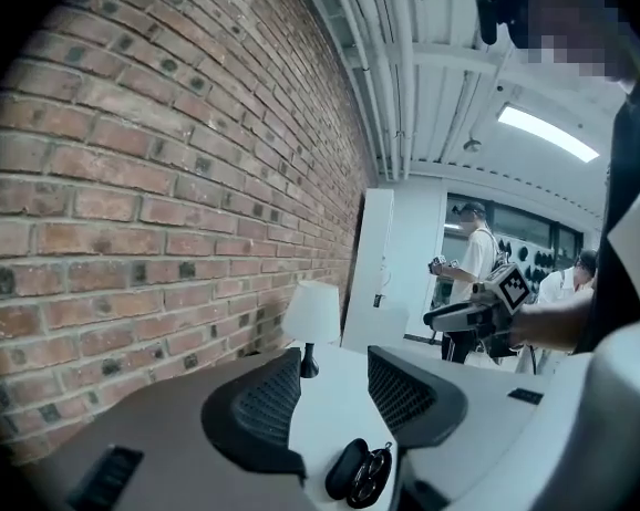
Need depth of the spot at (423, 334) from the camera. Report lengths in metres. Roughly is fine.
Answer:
2.31 m
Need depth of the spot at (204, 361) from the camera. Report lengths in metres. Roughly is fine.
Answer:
0.37 m
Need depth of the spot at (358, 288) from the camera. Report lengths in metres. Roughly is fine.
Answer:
1.63 m
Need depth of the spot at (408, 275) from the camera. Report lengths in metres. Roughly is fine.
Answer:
2.44 m
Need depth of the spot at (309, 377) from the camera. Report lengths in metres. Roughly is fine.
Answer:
0.56 m
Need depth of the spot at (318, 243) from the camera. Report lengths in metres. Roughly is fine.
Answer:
0.95 m
